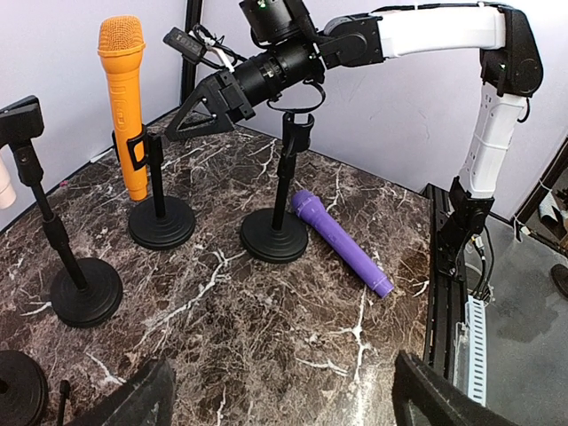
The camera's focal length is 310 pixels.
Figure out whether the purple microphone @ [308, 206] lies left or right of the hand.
right
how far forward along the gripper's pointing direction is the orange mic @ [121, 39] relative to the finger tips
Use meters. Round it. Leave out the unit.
0.21
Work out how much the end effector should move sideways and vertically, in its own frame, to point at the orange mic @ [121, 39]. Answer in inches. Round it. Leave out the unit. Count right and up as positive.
[-6, 6]
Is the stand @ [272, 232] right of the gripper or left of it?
left
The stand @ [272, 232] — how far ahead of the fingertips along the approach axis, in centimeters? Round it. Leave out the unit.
37
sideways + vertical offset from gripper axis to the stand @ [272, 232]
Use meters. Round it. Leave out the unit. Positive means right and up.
[-0.01, -0.14]
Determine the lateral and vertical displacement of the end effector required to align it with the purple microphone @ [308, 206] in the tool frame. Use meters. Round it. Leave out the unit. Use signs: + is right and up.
[0.05, -0.11]
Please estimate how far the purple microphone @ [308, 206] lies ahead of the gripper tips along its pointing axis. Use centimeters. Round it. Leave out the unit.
42
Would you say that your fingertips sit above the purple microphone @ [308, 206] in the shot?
no
